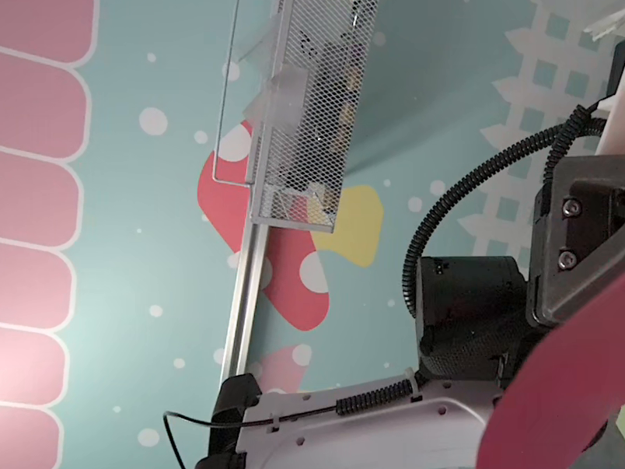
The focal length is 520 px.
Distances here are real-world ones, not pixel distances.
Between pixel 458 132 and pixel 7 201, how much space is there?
0.546 metres

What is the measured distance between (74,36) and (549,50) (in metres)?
0.563

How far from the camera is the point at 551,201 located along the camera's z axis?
22.2cm

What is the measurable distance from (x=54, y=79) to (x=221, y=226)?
23.0cm

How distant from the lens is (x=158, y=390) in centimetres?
80.2

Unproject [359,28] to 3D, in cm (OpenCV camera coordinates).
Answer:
(5.2, -18.8, 52.5)

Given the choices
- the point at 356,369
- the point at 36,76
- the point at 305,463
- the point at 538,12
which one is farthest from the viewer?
the point at 356,369

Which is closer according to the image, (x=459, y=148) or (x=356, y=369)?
(x=459, y=148)

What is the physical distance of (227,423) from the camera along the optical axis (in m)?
0.379

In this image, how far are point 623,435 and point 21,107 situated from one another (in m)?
0.746

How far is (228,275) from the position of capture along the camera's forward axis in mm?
752

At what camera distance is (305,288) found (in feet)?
2.456

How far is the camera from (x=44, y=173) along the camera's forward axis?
2.408 feet

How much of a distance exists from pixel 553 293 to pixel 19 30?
2.227 feet

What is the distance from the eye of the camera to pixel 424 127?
68.0cm

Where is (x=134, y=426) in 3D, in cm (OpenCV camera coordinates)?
(-22.7, 24.9, 81.8)

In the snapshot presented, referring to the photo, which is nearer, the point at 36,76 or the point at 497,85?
the point at 497,85

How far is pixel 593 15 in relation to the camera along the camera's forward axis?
518 mm

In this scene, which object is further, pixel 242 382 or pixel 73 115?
pixel 73 115

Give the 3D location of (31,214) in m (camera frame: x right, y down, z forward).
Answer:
(-0.314, -0.021, 0.748)

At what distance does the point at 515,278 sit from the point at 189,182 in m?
0.517

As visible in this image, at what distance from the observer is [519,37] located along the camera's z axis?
0.642 metres

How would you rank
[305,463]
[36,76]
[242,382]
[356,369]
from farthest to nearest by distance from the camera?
[356,369] → [36,76] → [242,382] → [305,463]
